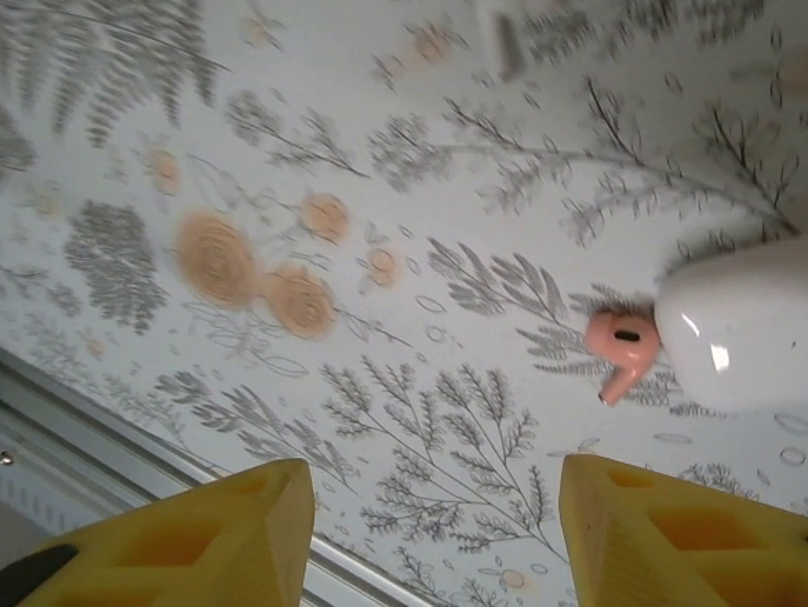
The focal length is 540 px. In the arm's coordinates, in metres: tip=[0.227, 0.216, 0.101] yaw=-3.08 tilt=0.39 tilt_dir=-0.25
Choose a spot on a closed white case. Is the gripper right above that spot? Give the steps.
Closed white case: at (771, 316)
Going straight down, the gripper lands at: (536, 300)
Gap right in the picture ≈ 0.062 m
Gap up in the picture ≈ 0.011 m, ignoring height (the point only appears below the landing spot because of the viewpoint)
Picture right, in the arm's axes = (cos(yaw), sin(yaw)) = (cos(-3.08), sin(-3.08)) = (-0.998, -0.062)
Picture up, in the arm's axes = (-sin(yaw), cos(yaw)) = (0.062, -0.998)
Move = gap right × picture right + gap up × picture up = 0.062 × (-0.998, -0.062) + 0.011 × (0.062, -0.998) = (-0.061, -0.015) m
Target = tip + move = (0.227, 0.216) + (-0.061, -0.015) = (0.166, 0.201) m
Distance to move = √((-0.061)² + (-0.015)²) = 0.063 m
Lined up (within 0.02 m)? 0.063 ≥ 0.02, so no
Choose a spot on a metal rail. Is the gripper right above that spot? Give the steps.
Metal rail: at (69, 428)
Going straight down, the gripper lands at: (536, 300)
Gap right in the picture ≈ -0.259 m
Gap up in the picture ≈ -0.109 m
Picture right, in the arm's axes = (cos(yaw), sin(yaw)) = (cos(-3.08), sin(-3.08)) = (-0.998, -0.062)
Picture up, in the arm's axes = (-sin(yaw), cos(yaw)) = (0.062, -0.998)
Move = gap right × picture right + gap up × picture up = -0.259 × (-0.998, -0.062) + (-0.109) × (0.062, -0.998) = (0.252, 0.125) m
Target = tip + move = (0.227, 0.216) + (0.252, 0.125) = (0.479, 0.341) m
Distance to move = √(0.252² + 0.125²) = 0.281 m
Lined up (within 0.02 m)? 0.281 ≥ 0.02, so no
